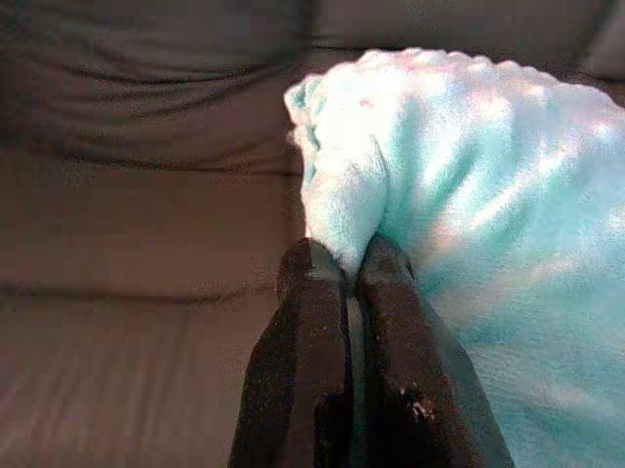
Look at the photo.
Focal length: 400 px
- What's the camera depth reading for the spot at pixel (126, 340), in centimetres?
- 45.3 cm
- What is the depth value of the spot at pixel (574, 301), in centimetres?
- 9.6 cm
- what depth is the spot at pixel (588, 127) at
Measure in centimetres.
- 11.4 cm
- What's the straight distance from the spot at pixel (94, 87) over to the spot at pixel (126, 340), in centimetres?
- 42.0 cm
- What's the camera depth reading for the spot at pixel (17, 273), in centimetres?
- 48.9 cm
